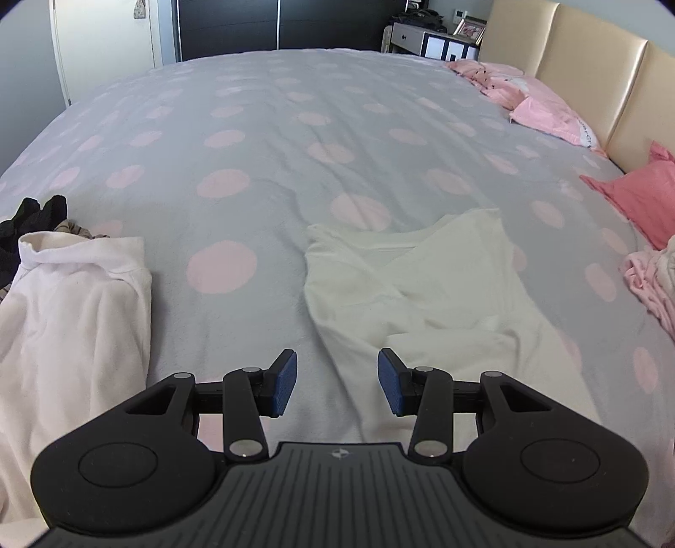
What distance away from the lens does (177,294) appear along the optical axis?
0.267 m

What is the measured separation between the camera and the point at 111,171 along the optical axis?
401 mm

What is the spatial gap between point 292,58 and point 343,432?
1.166 m

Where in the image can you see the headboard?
[591,80]

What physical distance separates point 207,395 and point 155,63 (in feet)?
7.788

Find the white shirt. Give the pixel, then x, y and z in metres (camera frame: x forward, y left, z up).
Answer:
[422,287], at (0.301, -0.081, -0.006)

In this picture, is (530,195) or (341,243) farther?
(530,195)

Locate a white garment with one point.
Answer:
[72, 304]

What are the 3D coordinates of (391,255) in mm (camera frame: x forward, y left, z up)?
(326, -54, 27)

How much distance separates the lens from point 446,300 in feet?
0.959

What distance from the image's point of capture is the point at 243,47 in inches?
63.70

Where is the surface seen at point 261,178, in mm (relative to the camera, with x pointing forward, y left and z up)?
(397, 105, 137)

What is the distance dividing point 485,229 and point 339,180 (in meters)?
0.199

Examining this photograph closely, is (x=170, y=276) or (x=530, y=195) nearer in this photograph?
(x=170, y=276)

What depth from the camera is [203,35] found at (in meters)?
1.466

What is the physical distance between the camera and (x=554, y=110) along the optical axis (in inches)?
30.32

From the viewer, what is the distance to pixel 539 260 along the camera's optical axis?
35.5 centimetres

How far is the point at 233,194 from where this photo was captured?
1.210 feet

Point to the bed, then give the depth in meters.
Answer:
(262, 139), 0.471 meters

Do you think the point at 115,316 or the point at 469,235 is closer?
the point at 115,316

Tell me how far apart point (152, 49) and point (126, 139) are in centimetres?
176.6
